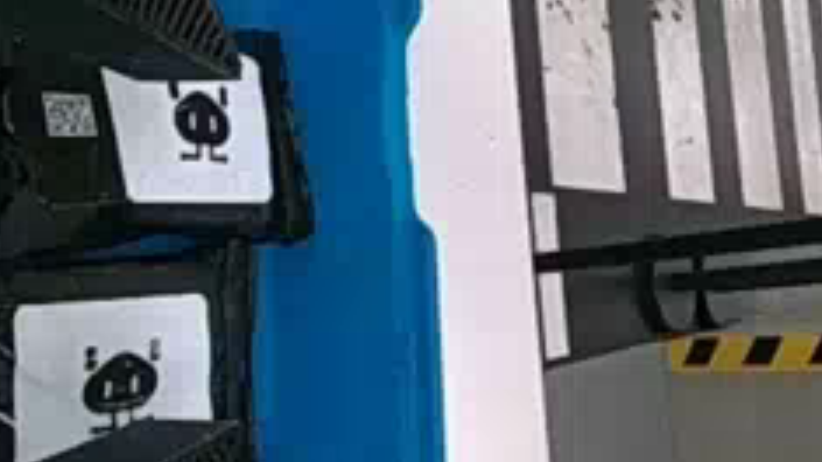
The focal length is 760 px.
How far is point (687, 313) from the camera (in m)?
2.496
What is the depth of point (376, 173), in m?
0.300
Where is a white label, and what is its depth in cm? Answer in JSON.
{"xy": [110, 355], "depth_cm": 23.4}
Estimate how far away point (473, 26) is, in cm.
46.6
